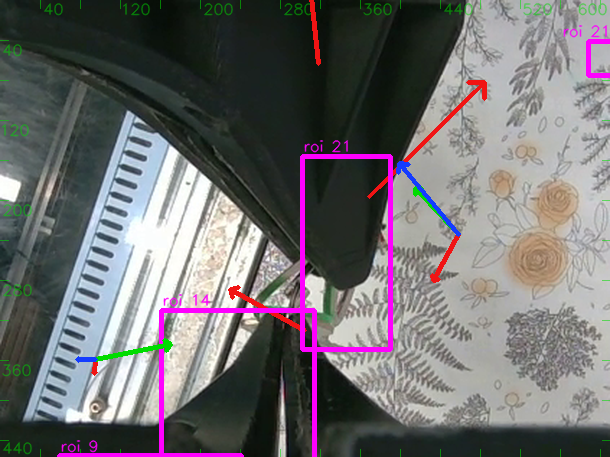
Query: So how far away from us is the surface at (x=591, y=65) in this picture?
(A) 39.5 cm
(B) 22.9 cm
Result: (A) 39.5 cm
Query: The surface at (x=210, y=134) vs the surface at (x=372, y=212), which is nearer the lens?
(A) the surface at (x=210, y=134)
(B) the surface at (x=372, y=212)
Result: (A) the surface at (x=210, y=134)
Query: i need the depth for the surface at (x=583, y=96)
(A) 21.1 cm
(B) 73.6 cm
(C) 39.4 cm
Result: (C) 39.4 cm
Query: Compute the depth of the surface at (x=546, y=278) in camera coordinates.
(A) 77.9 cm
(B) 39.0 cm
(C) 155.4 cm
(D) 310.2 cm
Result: (B) 39.0 cm
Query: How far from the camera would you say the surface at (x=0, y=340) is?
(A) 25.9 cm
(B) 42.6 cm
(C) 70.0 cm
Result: (B) 42.6 cm
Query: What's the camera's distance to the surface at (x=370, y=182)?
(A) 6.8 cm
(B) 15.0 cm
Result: (B) 15.0 cm
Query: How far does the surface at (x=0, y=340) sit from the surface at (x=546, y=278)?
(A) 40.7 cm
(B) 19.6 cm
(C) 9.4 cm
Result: (A) 40.7 cm
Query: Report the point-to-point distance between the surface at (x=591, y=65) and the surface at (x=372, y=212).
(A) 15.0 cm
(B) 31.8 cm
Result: (B) 31.8 cm
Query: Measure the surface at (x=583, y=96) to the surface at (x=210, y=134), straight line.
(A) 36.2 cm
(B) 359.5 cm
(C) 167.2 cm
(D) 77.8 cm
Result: (A) 36.2 cm
